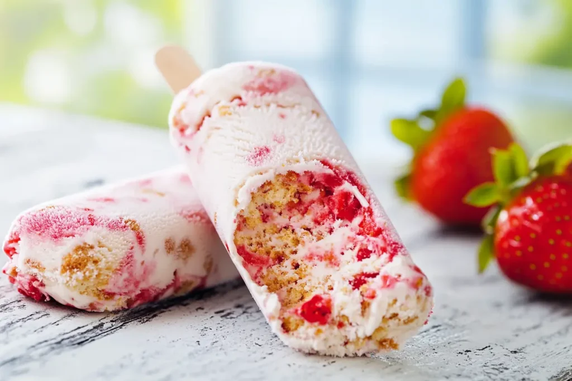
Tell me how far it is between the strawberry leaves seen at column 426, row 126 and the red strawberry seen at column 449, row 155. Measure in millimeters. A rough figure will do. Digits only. 17
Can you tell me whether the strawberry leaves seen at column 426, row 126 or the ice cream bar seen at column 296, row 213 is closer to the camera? ice cream bar
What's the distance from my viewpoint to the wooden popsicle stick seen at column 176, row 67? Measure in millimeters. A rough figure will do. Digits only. 306
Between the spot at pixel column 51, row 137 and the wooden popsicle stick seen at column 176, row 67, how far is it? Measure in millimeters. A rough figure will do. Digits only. 150
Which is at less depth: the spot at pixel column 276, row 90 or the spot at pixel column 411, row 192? spot at pixel column 276, row 90
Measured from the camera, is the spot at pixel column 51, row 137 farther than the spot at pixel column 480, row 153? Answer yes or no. Yes
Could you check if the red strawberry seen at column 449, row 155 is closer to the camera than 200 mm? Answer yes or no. No
